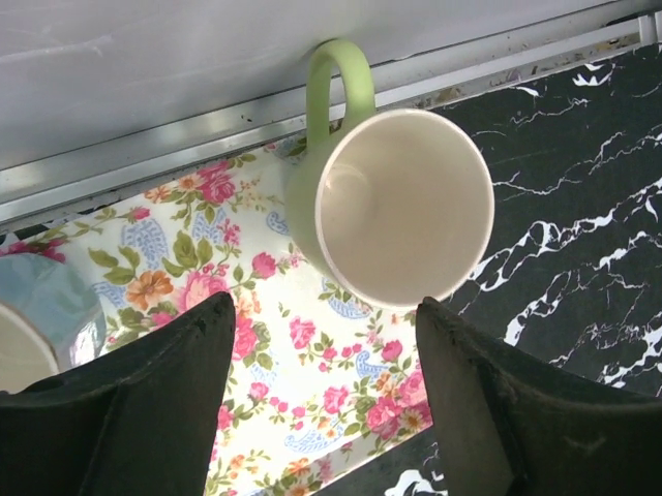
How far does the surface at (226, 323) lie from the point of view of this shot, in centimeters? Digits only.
13.8
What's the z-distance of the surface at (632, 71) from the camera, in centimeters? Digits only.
33.8
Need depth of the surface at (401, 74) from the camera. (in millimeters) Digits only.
291
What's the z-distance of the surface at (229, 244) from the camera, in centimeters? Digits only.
26.2
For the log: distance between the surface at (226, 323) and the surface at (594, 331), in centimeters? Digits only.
33.7
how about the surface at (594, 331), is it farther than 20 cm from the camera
yes
